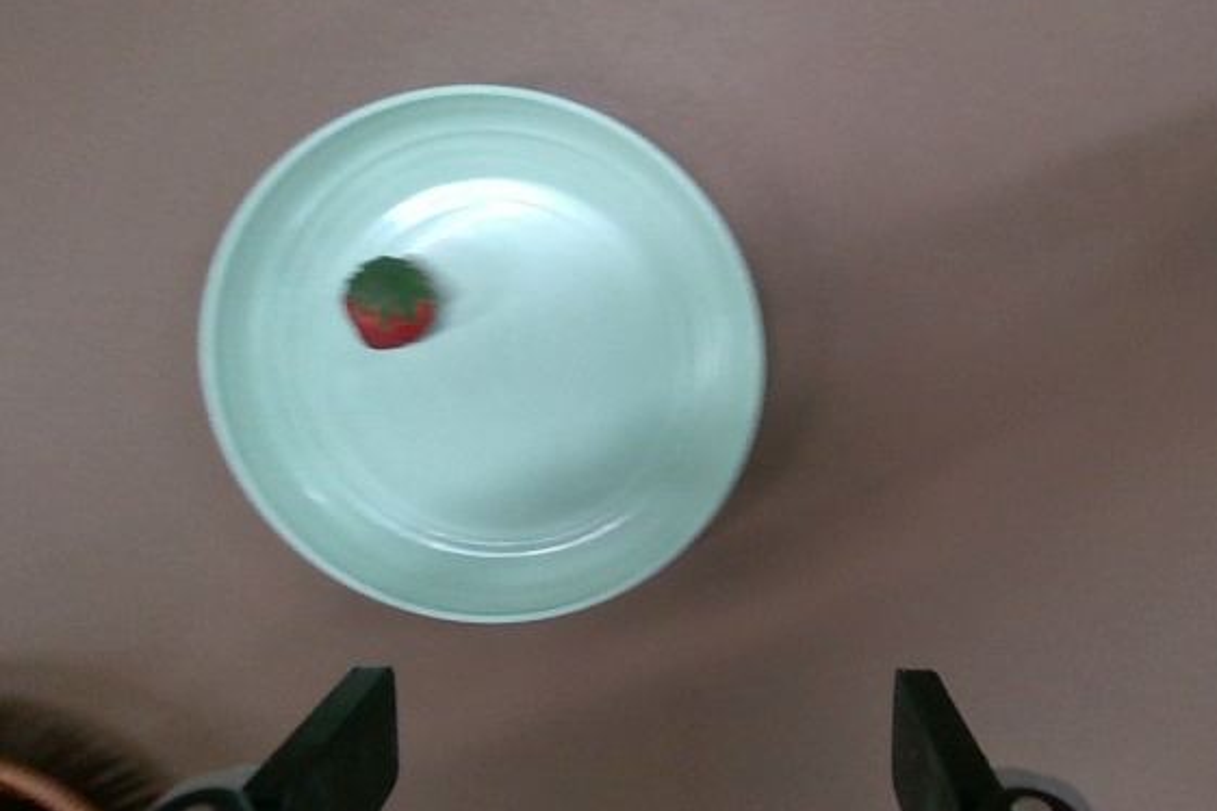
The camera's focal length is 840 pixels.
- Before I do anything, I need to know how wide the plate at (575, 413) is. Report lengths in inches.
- 7.8 inches
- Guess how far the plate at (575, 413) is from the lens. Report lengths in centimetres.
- 32.4 centimetres
